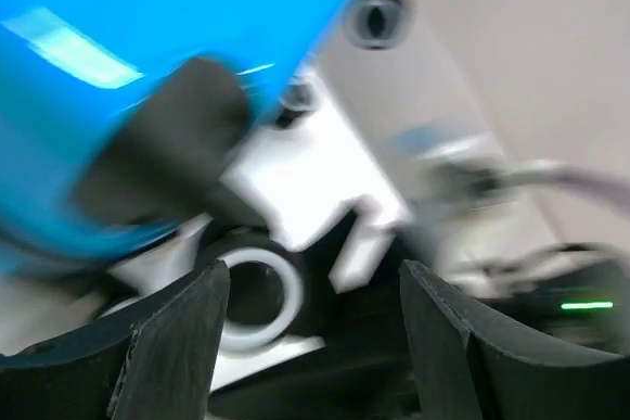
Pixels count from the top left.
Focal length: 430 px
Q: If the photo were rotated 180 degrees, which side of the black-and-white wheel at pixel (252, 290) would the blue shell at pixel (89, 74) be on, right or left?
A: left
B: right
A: B
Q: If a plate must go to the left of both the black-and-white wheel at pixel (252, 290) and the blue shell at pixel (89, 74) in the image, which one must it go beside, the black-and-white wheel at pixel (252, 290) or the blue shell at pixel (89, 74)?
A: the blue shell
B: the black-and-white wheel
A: A
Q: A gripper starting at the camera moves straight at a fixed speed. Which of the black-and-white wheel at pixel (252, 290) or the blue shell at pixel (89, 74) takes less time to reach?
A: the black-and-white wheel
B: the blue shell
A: B
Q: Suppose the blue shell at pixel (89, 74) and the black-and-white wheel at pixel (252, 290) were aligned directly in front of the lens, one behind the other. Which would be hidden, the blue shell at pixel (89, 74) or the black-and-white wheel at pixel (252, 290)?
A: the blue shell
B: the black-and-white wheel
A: B
